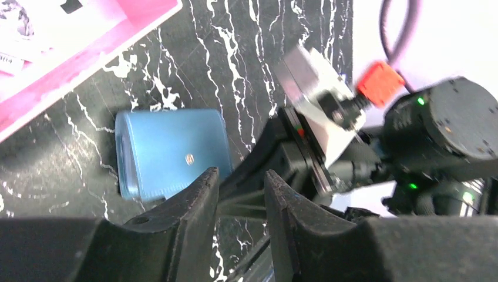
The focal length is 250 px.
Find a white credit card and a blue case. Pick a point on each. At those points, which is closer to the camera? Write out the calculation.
White credit card: pixel (14, 64), depth ~ 15.5 cm
Blue case: pixel (171, 142), depth ~ 22.1 cm
Compare the depths: 15.5 < 22.1
Answer: white credit card
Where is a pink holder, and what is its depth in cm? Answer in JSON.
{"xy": [123, 20], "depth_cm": 20.0}
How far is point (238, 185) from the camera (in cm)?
22.1
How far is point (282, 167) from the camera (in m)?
0.185
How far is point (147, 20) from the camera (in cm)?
16.1
